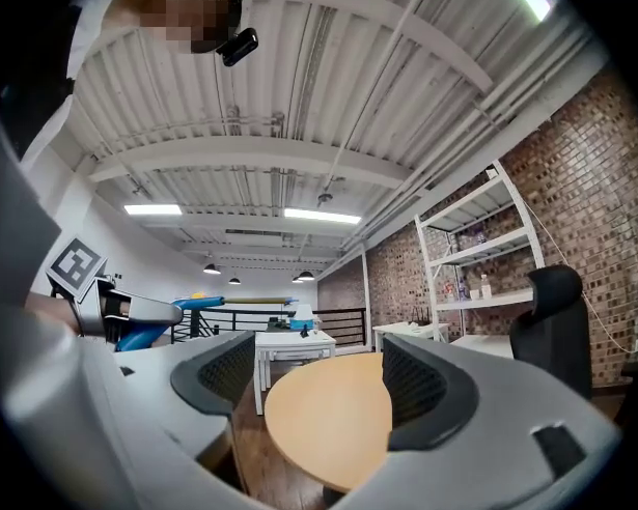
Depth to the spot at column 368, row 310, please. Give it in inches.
134.5
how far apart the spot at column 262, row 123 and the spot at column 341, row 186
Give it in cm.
156.3
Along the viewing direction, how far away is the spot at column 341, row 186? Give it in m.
2.541
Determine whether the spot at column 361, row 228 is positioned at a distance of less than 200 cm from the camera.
no
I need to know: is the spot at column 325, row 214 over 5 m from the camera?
no
